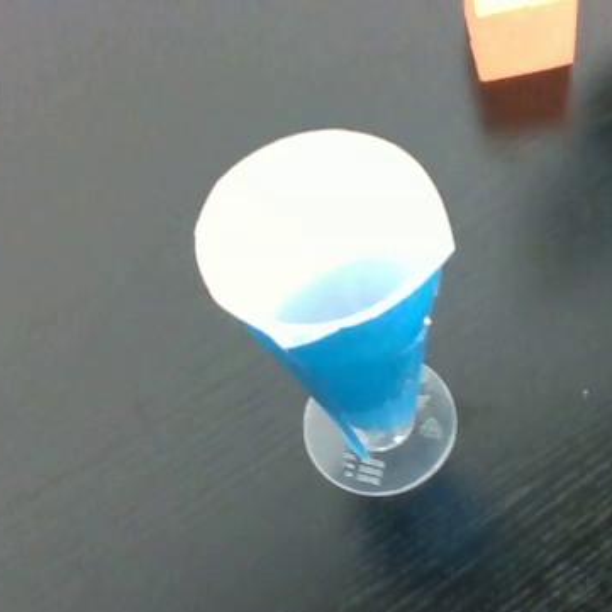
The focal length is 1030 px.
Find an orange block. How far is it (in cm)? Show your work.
Position in the image: (521, 38)
Opposite edges: (472, 40), (575, 40)
Size in pixels = 575 - 472 = 103 px
True size ≈ 4.0 cm
Distance from the camera = focal length * true size / size in pixels = 1030 * 4.0 / 103 = 40.0 cm
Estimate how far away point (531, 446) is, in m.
0.35
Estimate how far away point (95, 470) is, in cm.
36.2
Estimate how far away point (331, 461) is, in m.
0.35
